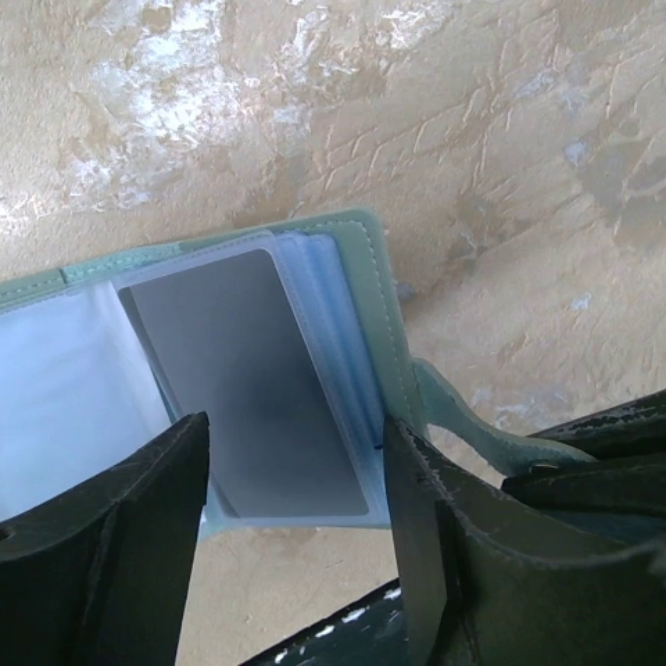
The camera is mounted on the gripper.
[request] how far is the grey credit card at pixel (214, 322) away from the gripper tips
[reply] 0.036 meters away.
